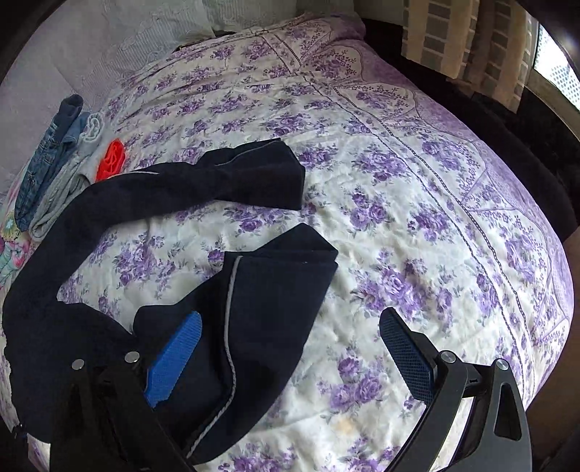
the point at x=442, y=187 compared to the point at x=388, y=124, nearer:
The point at x=442, y=187
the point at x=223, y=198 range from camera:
22.6 cm
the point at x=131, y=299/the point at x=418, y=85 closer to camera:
The point at x=131, y=299
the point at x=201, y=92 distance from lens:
37.3 cm
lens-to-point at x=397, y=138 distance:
27.5 cm
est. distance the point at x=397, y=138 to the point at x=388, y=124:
4.3 cm
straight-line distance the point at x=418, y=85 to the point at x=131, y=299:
65.9 cm
